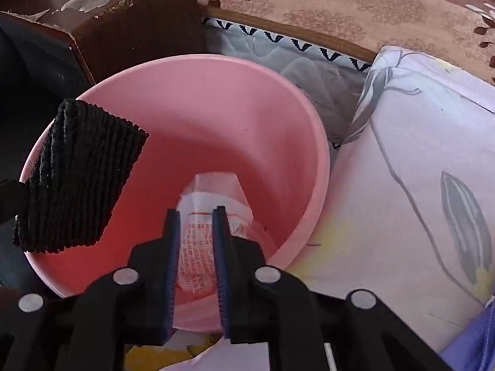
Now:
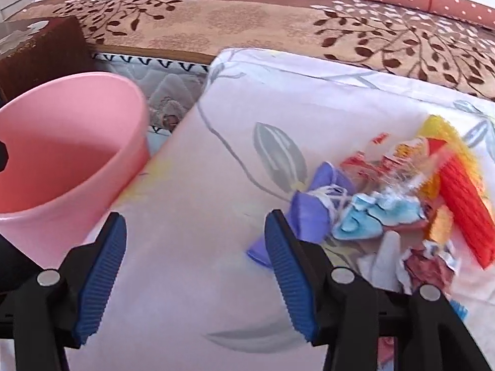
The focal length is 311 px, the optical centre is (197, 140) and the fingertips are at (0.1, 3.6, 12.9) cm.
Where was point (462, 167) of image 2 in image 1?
out of view
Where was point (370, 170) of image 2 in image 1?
out of view
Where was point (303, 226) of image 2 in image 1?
out of view
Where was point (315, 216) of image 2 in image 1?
out of view
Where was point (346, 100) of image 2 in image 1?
out of view
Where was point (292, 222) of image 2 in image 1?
[489, 342]
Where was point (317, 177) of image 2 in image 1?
out of view
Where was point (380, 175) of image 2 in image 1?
out of view
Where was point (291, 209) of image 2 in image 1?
[486, 321]
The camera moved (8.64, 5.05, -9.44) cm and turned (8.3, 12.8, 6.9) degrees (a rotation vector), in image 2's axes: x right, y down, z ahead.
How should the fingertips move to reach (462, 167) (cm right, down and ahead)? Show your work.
Match in image 1: out of view, so can't triangulate
Estimated depth: about 16.8 cm
Right of the camera: about 19.7 cm
Down from the camera: about 2.0 cm
From the fingertips = (right, down, depth) - fingertips = (19.7, 2.0, 16.8) - (0.1, 3.6, 12.9) = (19.6, -1.6, 3.9) cm
Would the fingertips close on that exact spot? no
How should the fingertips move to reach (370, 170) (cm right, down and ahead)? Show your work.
Match in image 1: out of view, so can't triangulate
Estimated depth: about 21.0 cm
Right of the camera: about 13.2 cm
Down from the camera: about 2.3 cm
From the fingertips = (right, down, depth) - fingertips = (13.2, 2.3, 21.0) - (0.1, 3.6, 12.9) = (13.1, -1.3, 8.1) cm
Would the fingertips close on that exact spot? no
